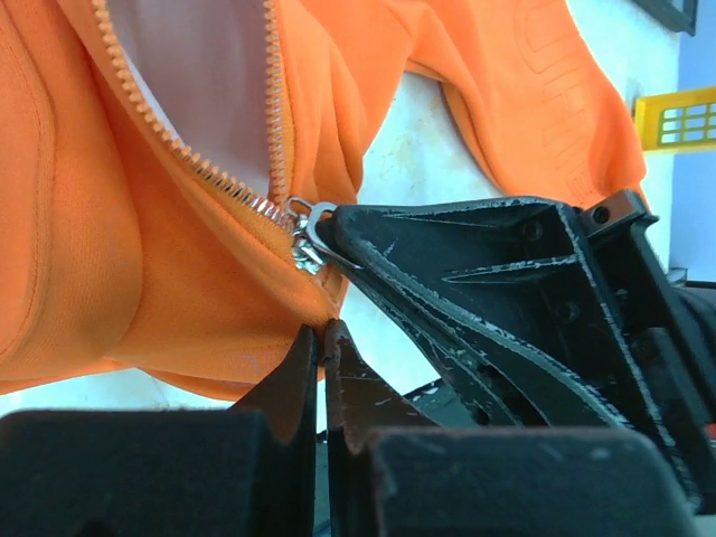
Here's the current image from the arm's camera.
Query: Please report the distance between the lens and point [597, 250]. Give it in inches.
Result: 6.8 inches
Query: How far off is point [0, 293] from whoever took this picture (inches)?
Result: 4.6 inches
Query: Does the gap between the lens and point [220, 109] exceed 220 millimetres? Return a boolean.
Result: false
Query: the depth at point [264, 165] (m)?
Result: 0.132 metres
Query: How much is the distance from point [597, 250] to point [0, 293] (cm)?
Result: 18.5 centimetres
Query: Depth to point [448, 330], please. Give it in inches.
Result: 5.6 inches
